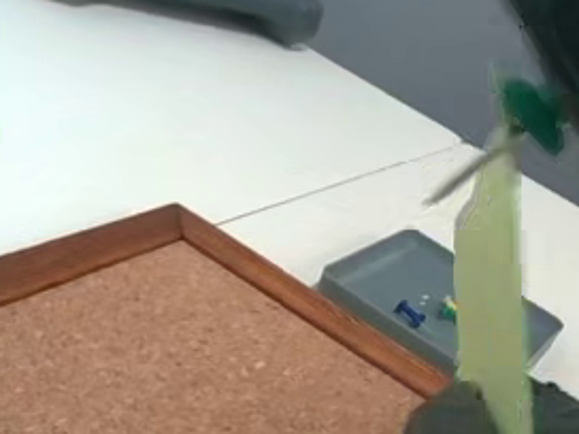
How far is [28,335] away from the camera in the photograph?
24.6 cm

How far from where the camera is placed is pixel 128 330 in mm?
263

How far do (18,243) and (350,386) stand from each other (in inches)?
4.99

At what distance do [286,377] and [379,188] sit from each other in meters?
0.24

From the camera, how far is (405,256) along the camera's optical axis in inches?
15.96

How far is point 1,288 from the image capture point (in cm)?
25.8

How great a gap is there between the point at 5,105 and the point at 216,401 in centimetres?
22.3

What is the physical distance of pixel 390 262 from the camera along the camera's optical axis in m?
0.40

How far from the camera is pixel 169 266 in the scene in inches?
11.97

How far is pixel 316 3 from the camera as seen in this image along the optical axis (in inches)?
27.30

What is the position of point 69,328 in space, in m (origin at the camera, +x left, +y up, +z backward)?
(0.063, -0.033, -0.254)

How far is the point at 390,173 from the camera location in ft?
1.73

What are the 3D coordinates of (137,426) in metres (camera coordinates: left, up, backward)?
(0.040, -0.056, -0.225)

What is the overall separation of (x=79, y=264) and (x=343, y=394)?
9.4 cm

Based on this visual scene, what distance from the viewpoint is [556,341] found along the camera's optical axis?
394 millimetres

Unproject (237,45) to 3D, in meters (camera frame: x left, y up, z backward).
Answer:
(0.036, 0.125, -0.657)
